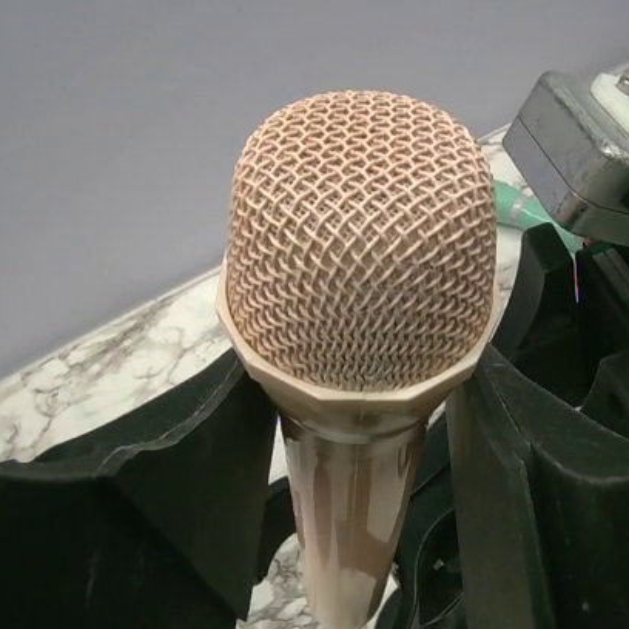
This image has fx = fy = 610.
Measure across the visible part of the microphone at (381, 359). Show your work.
Physical span ≈ 4.0 cm
Edges: (241, 359), (477, 359)
Span in pixels = 477 - 241 = 236 px
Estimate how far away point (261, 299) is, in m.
0.093
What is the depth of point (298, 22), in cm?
56.7
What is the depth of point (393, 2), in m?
0.604
